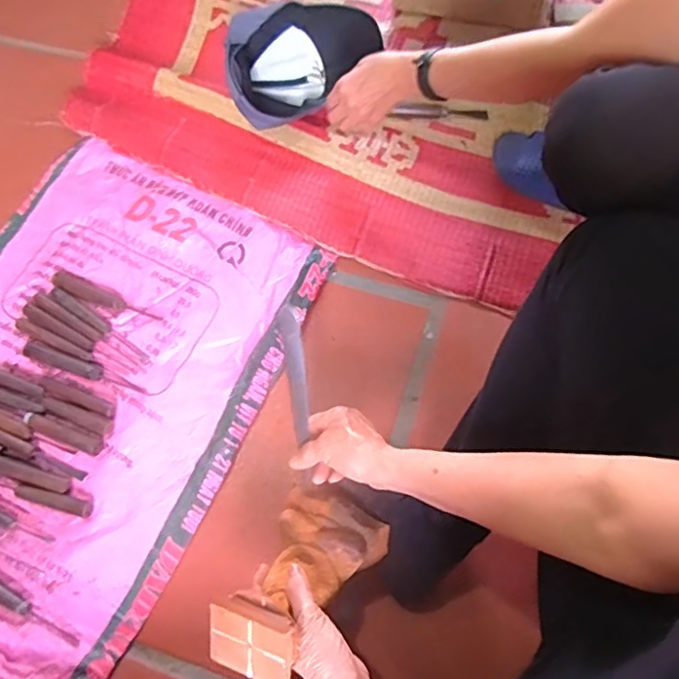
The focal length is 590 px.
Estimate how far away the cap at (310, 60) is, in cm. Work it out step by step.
Endpoints: (225, 48), (383, 48)
Physical size ~ 23.4 cm
Size in pixels = 383 - 225 = 158 px
Depth = focal length * physical size / size in pixels = 590 * 23.4 / 158 = 87.4 cm
